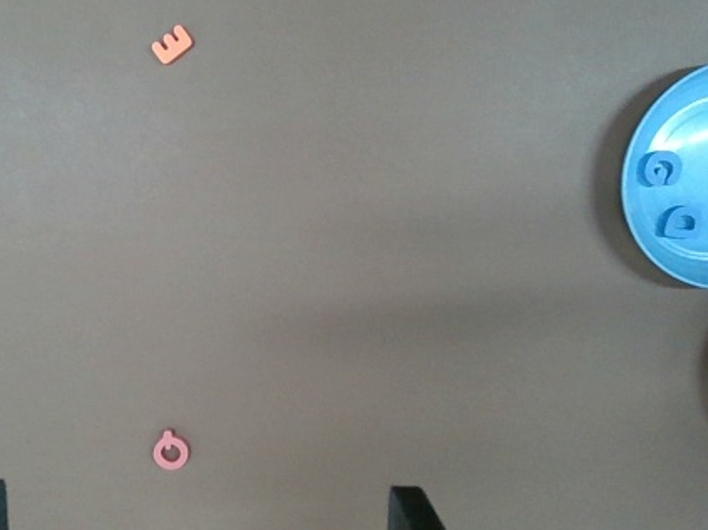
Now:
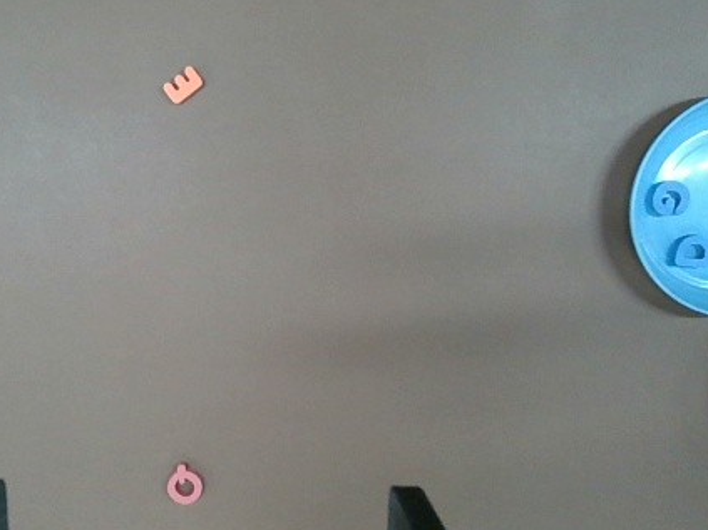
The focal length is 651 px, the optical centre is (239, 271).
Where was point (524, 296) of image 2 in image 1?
[514, 266]
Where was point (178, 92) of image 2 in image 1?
[167, 52]
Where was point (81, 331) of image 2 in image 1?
[66, 297]
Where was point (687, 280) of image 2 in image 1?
[676, 250]
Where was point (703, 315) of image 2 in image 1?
[691, 286]
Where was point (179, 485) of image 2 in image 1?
[165, 451]
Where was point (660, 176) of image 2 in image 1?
[653, 145]
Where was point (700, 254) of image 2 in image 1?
[690, 225]
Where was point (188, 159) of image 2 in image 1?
[176, 122]
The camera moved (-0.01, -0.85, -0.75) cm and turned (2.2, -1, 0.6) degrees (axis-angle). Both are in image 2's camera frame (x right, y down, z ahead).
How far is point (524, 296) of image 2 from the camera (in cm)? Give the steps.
Same point in image 1: (514, 266)
Lens distortion: small
With the camera's turn undone = (514, 266) rotated by (-2.2, 1, -0.6) degrees = (528, 288)
Disparity in y = 288 - 296 = -8 px, too small to triangulate
Estimated depth ~ 59.3 cm
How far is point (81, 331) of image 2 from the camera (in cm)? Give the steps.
Same point in image 1: (66, 297)
Lens distortion: small
With the camera's turn undone = (66, 297) rotated by (-2.2, 1, -0.6) degrees = (78, 324)
Disparity in y = 324 - 331 = -7 px, too small to triangulate
Estimated depth ~ 60.2 cm
